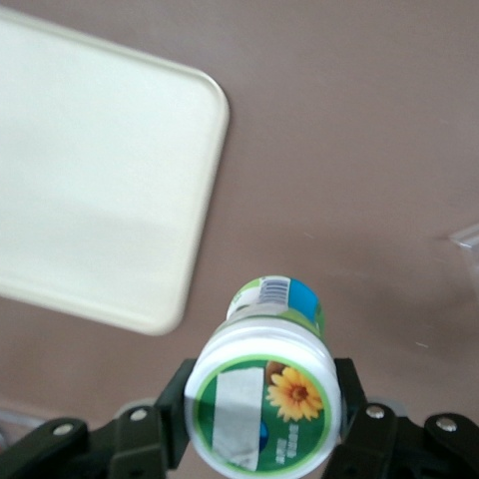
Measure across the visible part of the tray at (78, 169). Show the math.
Physical size ≈ 27.5 cm
Edges: (41, 305), (103, 41)
Size in the image = √((103 − 41)² + (305 − 41)²) = 271 px
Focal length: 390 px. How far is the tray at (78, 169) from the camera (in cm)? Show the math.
Depth = focal length × physical size / size in the image = 390 × 27.5 / 271 = 39.6 cm
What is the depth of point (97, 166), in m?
0.373
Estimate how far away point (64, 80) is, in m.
0.354
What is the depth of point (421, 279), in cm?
40.1
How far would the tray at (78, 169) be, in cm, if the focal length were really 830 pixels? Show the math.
Depth = focal length × physical size / size in the image = 830 × 27.5 / 271 = 84.2 cm
